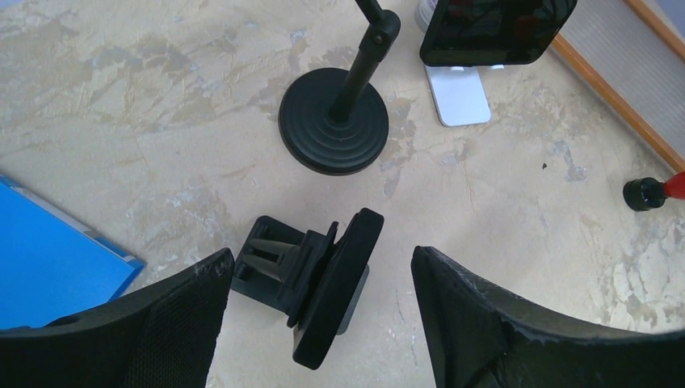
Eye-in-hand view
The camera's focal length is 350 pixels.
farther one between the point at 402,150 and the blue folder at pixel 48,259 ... point at 402,150
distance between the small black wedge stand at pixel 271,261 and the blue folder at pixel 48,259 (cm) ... 16.9
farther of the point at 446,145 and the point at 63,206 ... point at 446,145
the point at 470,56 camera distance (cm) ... 34.6
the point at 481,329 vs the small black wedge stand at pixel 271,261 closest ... point at 481,329
